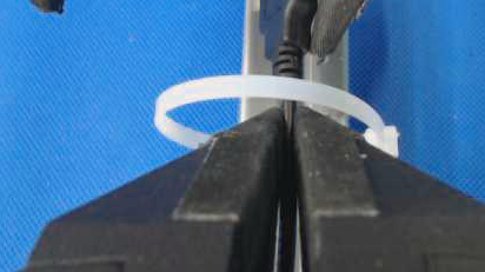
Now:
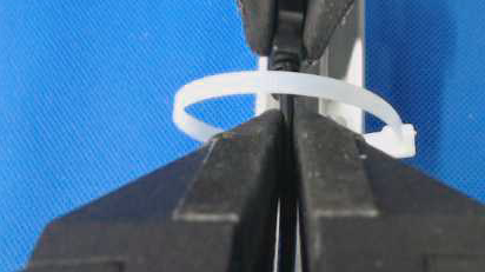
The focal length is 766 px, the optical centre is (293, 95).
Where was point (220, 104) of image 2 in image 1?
[205, 108]
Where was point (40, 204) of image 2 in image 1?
[26, 211]
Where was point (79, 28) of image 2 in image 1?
[64, 35]
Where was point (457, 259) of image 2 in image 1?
on the gripper
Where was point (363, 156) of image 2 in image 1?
on the gripper
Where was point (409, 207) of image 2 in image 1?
on the gripper
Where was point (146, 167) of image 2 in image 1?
[132, 173]
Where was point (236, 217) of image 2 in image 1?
on the gripper
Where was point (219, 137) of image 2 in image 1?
on the gripper
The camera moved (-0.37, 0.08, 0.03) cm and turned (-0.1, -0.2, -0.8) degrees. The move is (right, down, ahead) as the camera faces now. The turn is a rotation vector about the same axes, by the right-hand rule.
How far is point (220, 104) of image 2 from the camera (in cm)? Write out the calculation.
Match in image 1: (205, 108)
Lens distortion: small
Without the rotation = (205, 108) rotated by (0.1, 0.2, 0.8) degrees = (208, 105)
Shift in x = 208 - 220 = -12 px
Pixels from centre = 208 - 293 = -85 px
Depth = (focal length * move right - pixels from centre * move ahead) / shift = (766 * (-0.37) - (-85) * 0.03) / (-12) = (-283.42 - (-2.55)) / (-12) = -280.87 / (-12) = 23.4 cm
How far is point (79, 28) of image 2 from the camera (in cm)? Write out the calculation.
Match in image 1: (64, 35)
Lens distortion: small
Without the rotation = (64, 35) rotated by (0.1, 0.2, 0.8) degrees = (68, 31)
Shift in x = 68 - 79 = -11 px
Pixels from centre = 68 - 293 = -225 px
Depth = (focal length * move right - pixels from centre * move ahead) / shift = (766 * (-0.37) - (-225) * 0.03) / (-11) = (-283.42 - (-6.75)) / (-11) = -276.67 / (-11) = 25.2 cm
